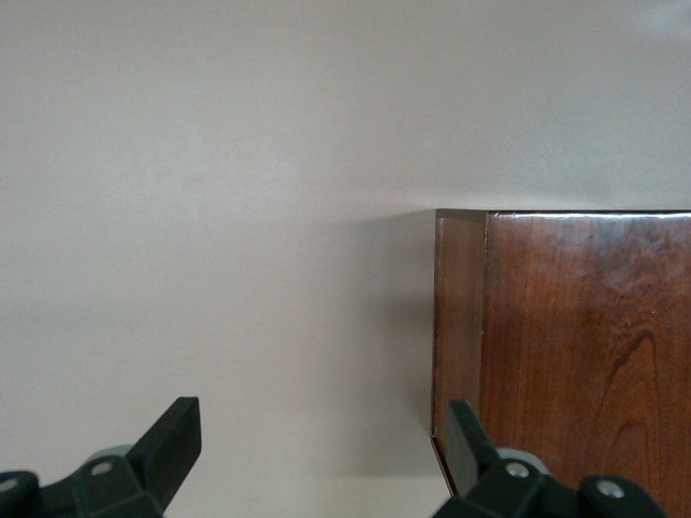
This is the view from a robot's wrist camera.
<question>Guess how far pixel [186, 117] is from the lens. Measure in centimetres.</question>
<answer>57.0 centimetres</answer>
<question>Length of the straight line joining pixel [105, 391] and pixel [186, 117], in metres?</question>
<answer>0.418 metres</answer>
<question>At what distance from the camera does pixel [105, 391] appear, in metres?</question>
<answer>0.618 metres</answer>
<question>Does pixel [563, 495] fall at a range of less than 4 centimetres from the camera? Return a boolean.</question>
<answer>false</answer>
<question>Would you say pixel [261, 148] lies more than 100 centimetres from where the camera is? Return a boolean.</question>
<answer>false</answer>
